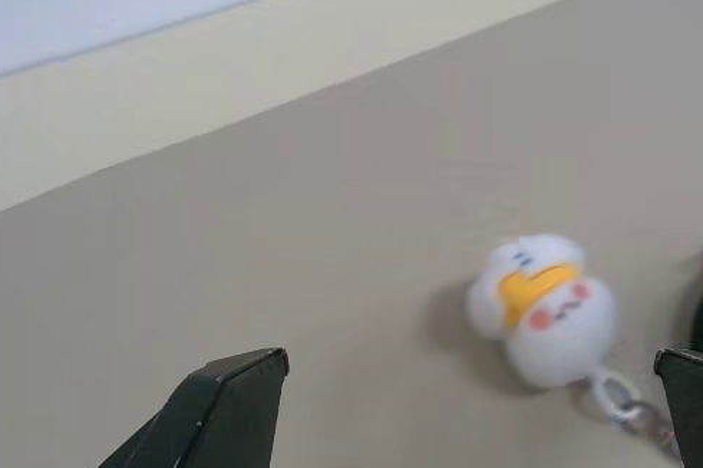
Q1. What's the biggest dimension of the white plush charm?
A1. About 0.065 m.

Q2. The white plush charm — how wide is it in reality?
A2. About 0.043 m.

